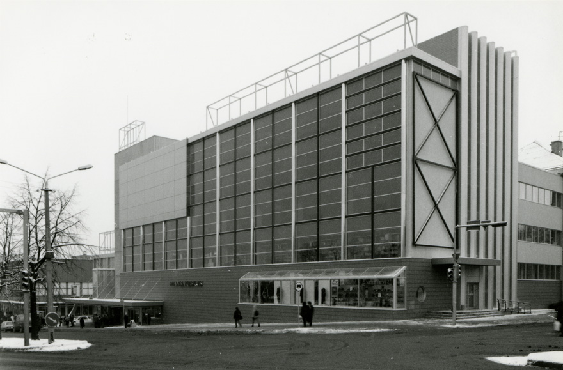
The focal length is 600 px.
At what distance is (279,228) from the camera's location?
45656mm

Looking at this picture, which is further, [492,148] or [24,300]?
[492,148]

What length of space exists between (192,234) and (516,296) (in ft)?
92.3

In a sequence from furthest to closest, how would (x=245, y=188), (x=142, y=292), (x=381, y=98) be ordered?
(x=142, y=292), (x=245, y=188), (x=381, y=98)

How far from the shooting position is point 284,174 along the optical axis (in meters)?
45.4

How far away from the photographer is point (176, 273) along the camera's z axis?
186ft

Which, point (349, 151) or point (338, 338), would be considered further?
point (349, 151)

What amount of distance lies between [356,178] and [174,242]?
24898mm

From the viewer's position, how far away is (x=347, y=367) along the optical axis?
15344mm

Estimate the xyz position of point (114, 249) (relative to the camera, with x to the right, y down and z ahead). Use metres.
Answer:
(-21.40, 8.27, 76.88)

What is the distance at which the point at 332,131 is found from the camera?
41.4m

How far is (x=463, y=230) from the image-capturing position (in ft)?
128

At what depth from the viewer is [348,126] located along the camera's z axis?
131ft

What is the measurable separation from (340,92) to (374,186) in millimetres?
7272

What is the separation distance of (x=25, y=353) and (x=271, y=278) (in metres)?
22.4

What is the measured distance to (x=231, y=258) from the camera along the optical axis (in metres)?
50.4

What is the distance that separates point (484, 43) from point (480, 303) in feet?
58.1

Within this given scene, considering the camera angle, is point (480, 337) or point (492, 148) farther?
point (492, 148)

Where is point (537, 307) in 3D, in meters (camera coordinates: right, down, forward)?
(19.94, 9.53, 46.88)

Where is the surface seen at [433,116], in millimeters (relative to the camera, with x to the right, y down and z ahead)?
(9569, -4311, 37844)

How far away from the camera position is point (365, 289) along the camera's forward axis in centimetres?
3697

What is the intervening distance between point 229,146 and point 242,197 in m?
5.00

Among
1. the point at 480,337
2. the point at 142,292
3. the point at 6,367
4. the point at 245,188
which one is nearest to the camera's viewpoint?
the point at 6,367
